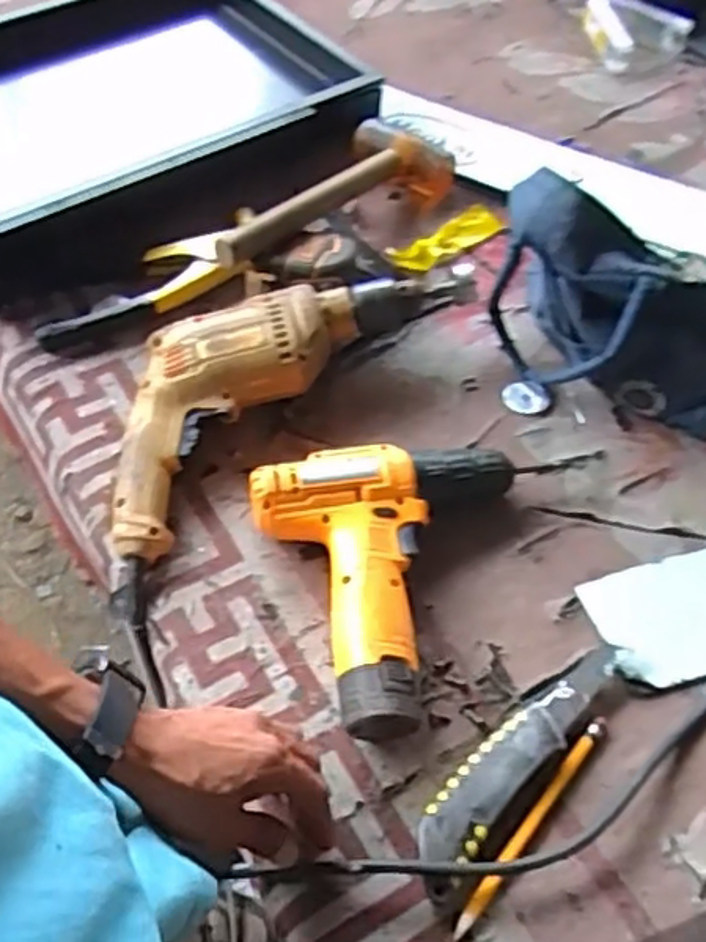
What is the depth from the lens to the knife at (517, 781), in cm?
53.5
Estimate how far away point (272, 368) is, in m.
0.668
